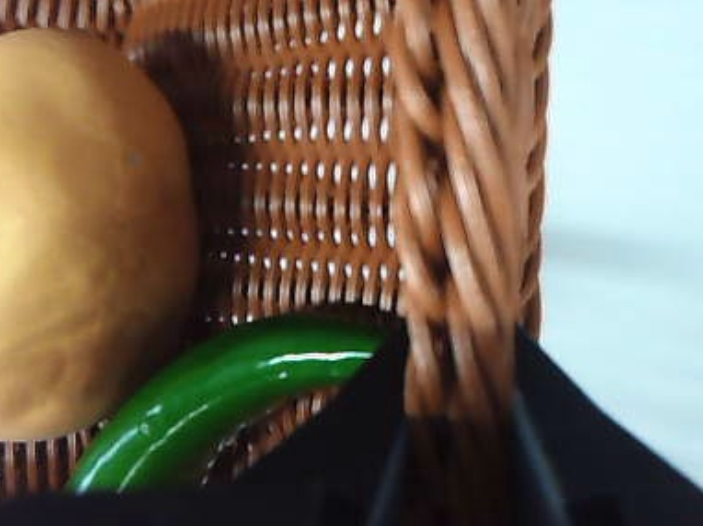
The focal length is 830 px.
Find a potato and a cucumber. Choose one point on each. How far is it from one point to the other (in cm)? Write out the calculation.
Potato: pixel (30, 232), depth: about 16.4 cm
Cucumber: pixel (214, 405), depth: about 16.4 cm
Difference across the image: about 5.0 cm
Depth difference = 16.4 - 16.4 = 0.0 cm
Total distance = sqrt(difference across the image^2 + depth difference^2) = sqrt(5.0^2 + 0.0^2) = 5.0 cm
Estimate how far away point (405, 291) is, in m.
0.103
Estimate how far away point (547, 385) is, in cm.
10.3
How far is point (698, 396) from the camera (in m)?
0.271
